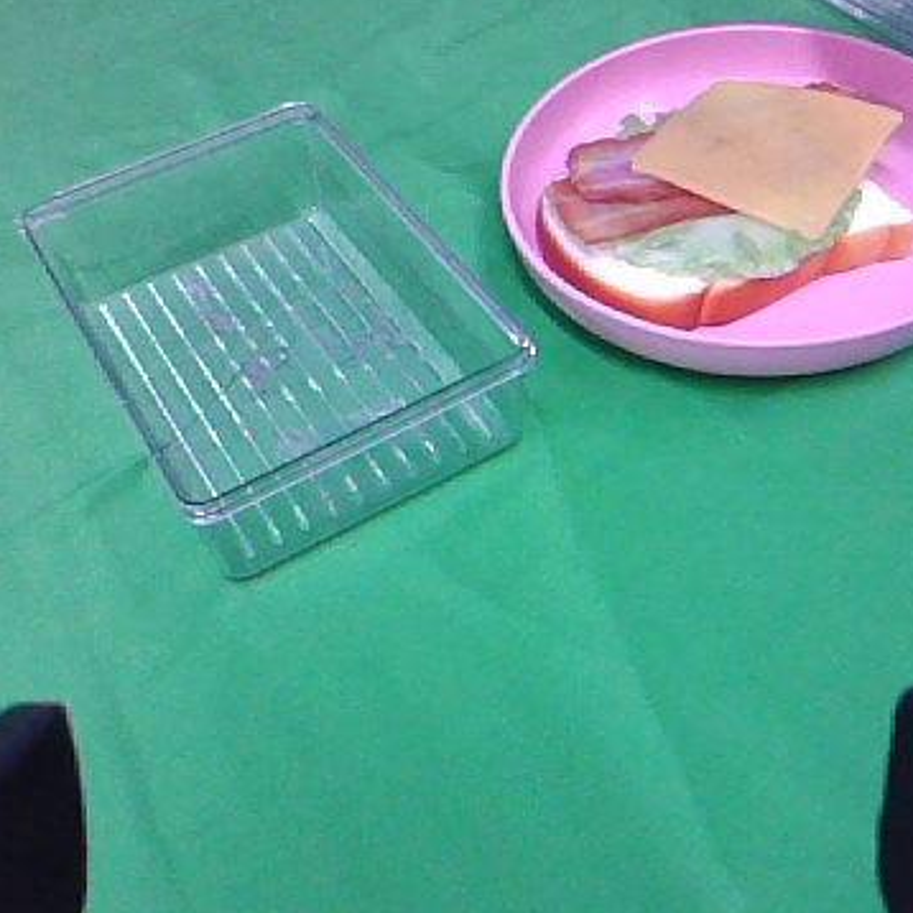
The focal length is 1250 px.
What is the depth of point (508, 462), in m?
0.465
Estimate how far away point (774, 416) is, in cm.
47.0
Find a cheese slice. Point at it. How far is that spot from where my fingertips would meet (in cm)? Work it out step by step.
Where the fingertips would meet: pixel (476, 785), depth ≈ 12.1 cm
Cheese slice: pixel (779, 154), depth ≈ 51.8 cm
Ahead = object depth − fingertip depth = 51.8 − 12.1 = 39.7 cm
Right of the fingertips ≈ 12.4 cm
Down from the fingertips ≈ -15.5 cm
Total distance = √(ahead² + right² + down²) = √(39.7² + 12.4² + (-15.5)²) = 44.4 cm
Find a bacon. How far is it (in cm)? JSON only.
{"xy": [592, 218], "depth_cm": 50.3}
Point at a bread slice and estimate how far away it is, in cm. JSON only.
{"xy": [881, 230], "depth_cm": 50.4}
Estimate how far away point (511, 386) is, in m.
0.443
